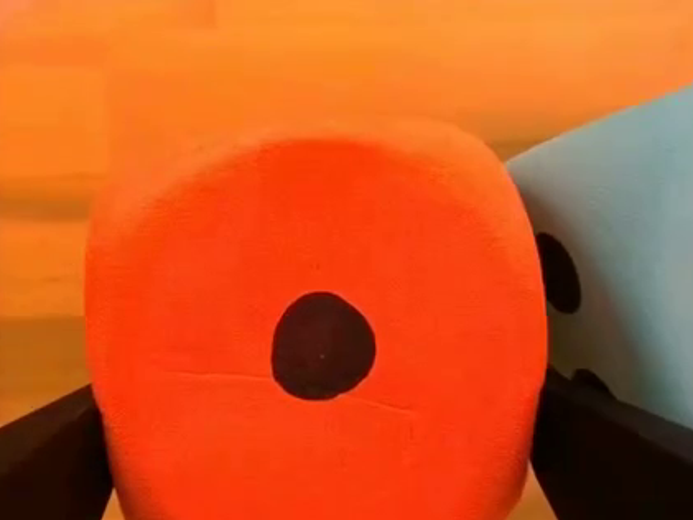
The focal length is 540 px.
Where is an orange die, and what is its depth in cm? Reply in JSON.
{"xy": [310, 344], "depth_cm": 8.5}
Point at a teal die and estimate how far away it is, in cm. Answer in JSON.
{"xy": [682, 247], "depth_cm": 8.2}
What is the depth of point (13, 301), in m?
0.167
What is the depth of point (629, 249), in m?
0.086
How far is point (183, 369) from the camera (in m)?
0.084
